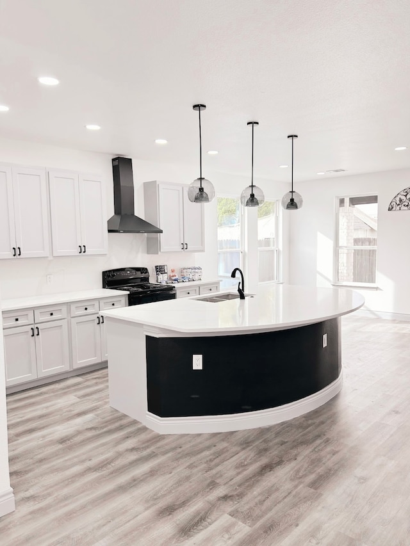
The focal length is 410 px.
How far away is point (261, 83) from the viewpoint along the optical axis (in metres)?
3.06

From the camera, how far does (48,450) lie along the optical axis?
306cm

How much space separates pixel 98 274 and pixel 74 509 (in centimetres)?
350

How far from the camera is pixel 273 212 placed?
28.5 feet

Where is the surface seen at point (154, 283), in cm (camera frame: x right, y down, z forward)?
(-74, 16, 596)

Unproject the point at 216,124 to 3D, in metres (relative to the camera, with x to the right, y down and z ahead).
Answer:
(0.11, -1.51, 4.14)

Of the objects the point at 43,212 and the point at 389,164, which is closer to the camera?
the point at 43,212

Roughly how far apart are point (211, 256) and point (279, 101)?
3.97 metres

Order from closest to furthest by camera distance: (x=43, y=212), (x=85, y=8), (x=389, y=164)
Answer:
1. (x=85, y=8)
2. (x=43, y=212)
3. (x=389, y=164)

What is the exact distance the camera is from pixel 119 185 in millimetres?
5512

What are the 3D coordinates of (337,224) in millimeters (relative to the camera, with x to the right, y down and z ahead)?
(2681, -987, 8289)

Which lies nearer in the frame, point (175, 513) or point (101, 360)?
point (175, 513)

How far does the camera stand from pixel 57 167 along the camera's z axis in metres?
5.02

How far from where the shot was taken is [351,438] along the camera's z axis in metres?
3.14

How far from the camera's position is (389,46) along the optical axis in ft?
8.20

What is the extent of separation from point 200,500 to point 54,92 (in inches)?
121

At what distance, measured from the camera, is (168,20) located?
7.06 ft

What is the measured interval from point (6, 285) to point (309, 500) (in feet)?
12.5

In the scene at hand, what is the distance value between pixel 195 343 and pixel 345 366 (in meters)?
2.49

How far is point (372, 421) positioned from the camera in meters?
3.43

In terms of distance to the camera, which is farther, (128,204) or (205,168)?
(205,168)

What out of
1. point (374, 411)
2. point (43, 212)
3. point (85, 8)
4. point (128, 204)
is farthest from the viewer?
point (128, 204)

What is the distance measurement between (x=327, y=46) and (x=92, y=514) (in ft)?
10.1
